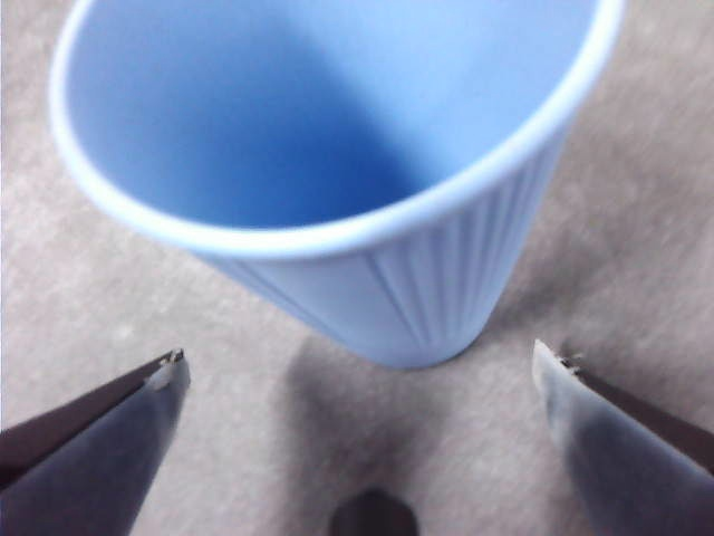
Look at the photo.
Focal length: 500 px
Check whether the end effector's approach axis comes within 3 cm of the cup near [350, 155]. Answer yes or no. Answer: No
Given the gripper's current pointing direction, how far ahead of the fingertips is the cup near [350, 155] in cm? Leave out the unit. Answer: 3.9
